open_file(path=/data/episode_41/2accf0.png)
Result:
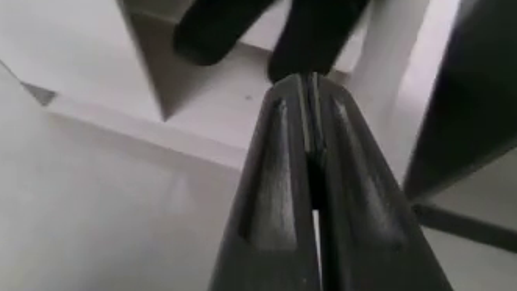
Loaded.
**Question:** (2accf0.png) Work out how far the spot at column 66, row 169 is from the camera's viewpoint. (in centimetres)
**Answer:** 102.1 centimeters.

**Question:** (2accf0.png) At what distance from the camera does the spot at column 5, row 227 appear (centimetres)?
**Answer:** 100.8 centimeters.

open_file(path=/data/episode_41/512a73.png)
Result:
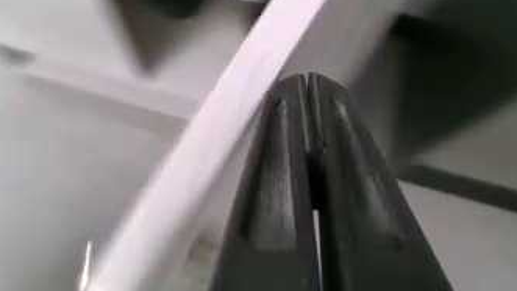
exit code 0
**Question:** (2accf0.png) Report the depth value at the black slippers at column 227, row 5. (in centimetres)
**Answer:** 68.3 centimeters.

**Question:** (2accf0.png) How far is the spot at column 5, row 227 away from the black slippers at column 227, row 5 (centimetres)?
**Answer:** 65.3 centimeters.

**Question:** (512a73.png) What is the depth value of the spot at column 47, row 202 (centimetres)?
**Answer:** 96.7 centimeters.

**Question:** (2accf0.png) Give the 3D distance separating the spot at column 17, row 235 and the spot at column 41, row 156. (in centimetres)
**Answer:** 15.5 centimeters.

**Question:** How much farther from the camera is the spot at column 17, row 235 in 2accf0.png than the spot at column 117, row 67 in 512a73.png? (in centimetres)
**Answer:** 20.0 centimeters.

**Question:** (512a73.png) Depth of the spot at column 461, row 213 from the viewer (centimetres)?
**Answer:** 100.2 centimeters.

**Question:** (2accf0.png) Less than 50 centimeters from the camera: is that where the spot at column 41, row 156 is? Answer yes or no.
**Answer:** No.

